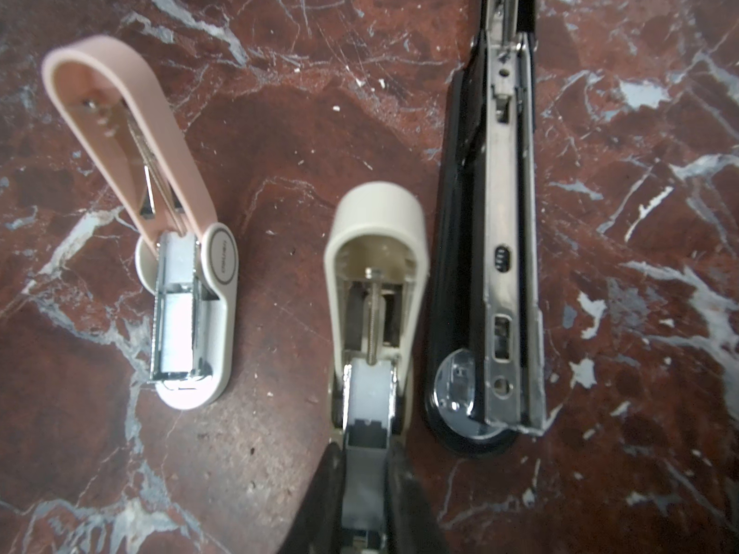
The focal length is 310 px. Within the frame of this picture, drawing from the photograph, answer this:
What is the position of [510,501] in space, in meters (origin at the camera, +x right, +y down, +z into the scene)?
(0.050, 0.074, 0.112)

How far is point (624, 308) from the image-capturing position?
126 millimetres

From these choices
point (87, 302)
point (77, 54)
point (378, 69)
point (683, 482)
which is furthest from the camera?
point (378, 69)

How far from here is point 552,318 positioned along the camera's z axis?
0.126 metres

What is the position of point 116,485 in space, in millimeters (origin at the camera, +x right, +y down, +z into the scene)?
(-98, 75, 117)

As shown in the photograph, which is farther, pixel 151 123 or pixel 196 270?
pixel 196 270

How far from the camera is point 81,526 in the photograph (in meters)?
0.114

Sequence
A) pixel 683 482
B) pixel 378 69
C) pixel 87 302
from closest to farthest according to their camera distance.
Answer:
pixel 683 482
pixel 87 302
pixel 378 69

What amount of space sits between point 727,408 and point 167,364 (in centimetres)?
20.3

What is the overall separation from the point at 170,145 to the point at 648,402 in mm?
186

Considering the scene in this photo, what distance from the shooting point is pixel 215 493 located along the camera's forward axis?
115mm

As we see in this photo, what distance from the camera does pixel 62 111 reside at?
8.3 centimetres

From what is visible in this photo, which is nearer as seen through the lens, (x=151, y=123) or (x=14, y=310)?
(x=151, y=123)

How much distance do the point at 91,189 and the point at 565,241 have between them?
0.219 meters

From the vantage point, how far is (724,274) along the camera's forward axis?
0.420 ft

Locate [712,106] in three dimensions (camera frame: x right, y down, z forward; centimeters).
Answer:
(15.4, -7.2, 14.6)

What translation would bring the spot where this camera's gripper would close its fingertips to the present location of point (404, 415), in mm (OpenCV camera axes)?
(15, -9, 8)

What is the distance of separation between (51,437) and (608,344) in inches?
8.80

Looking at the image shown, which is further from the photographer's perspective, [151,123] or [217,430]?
[217,430]

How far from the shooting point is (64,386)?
12.6 cm

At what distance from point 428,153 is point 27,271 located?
192 millimetres

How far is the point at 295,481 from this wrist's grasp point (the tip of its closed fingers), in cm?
3.8

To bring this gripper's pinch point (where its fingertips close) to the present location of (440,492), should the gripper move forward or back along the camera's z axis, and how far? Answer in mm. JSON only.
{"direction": "forward", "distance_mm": 19}

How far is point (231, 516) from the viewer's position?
0.113 metres

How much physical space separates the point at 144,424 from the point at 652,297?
207 mm

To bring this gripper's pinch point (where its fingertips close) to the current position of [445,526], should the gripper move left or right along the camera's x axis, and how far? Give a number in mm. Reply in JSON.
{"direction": "right", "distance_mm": 31}

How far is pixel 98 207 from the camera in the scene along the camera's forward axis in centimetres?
14.6
